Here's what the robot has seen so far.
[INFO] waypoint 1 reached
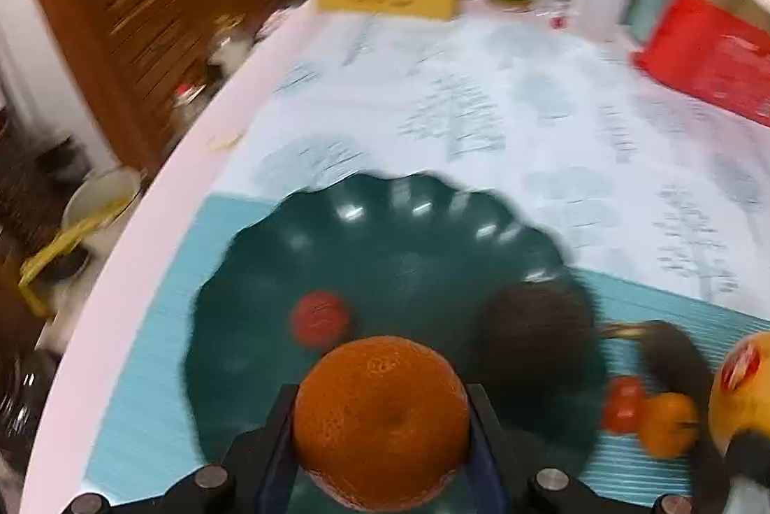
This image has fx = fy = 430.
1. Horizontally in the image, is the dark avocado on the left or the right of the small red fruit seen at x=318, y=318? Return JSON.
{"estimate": "right"}
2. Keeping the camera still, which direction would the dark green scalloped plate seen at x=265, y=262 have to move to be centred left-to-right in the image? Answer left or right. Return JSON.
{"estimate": "right"}
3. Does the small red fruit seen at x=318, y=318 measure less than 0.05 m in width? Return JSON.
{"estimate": true}
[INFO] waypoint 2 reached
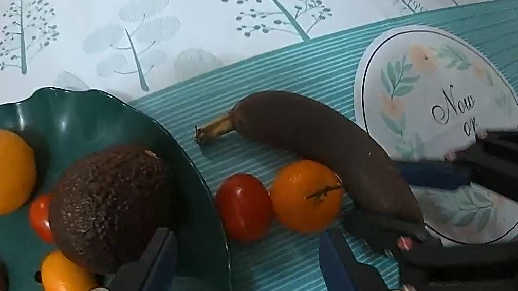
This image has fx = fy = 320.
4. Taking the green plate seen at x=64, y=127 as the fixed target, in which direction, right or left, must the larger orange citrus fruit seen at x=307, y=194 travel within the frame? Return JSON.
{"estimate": "left"}
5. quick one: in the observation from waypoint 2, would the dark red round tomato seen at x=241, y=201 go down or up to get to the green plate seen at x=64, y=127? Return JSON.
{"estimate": "up"}
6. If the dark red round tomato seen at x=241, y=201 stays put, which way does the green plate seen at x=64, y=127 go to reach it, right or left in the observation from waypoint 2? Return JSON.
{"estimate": "right"}
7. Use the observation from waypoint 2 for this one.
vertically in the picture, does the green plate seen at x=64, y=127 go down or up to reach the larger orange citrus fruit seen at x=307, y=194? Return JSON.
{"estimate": "down"}
